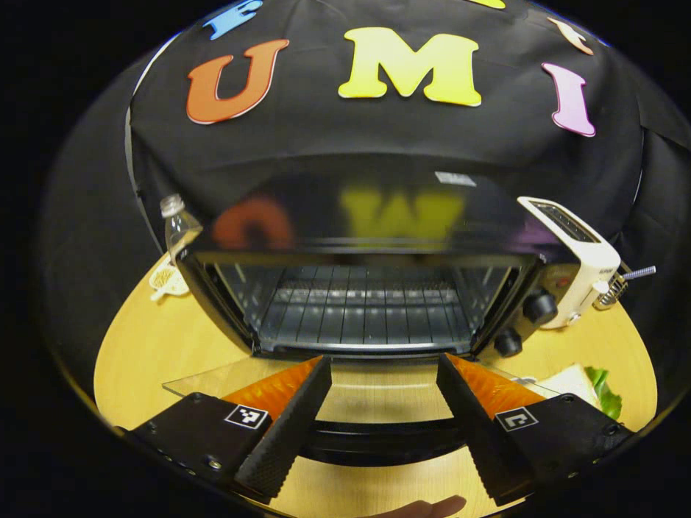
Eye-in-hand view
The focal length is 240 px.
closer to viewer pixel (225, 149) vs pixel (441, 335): pixel (441, 335)
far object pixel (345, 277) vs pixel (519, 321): pixel (345, 277)
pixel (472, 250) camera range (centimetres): 13
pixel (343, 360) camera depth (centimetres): 24
